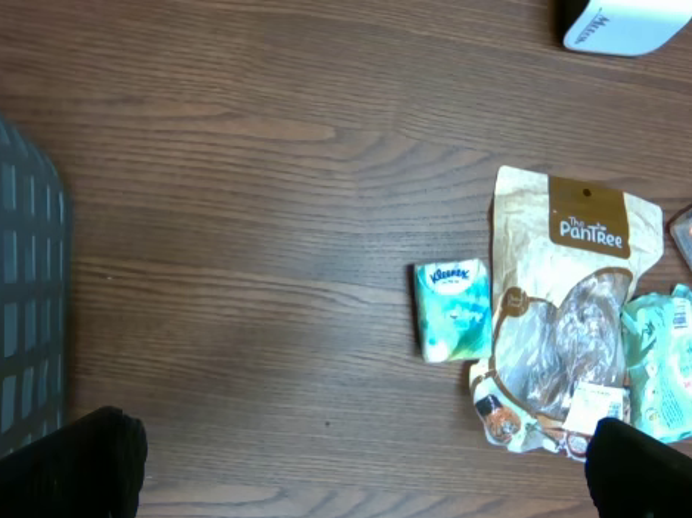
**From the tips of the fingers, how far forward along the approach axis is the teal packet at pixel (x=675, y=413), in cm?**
22.4 centimeters.

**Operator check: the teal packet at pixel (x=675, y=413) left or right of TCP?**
Right.

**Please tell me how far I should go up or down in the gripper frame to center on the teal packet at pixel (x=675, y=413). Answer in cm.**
Down: 20.5 centimeters.

